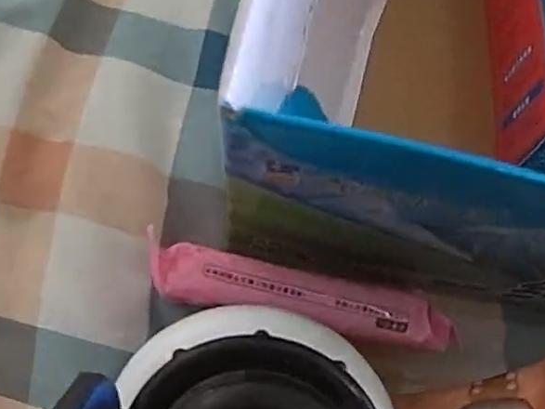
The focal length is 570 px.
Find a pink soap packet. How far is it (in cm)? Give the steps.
Position in the image: (189, 274)
Edge pixels: (151, 263), (454, 335)
Apparent size = sqrt((454 - 151)^2 + (335 - 263)^2) = 311 px
Physical size: about 9.9 cm
Depth = focal length * physical size / apparent size = 570 * 9.9 / 311 = 18.1 cm
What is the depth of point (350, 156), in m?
0.128
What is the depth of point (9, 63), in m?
0.206
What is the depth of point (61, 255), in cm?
19.9
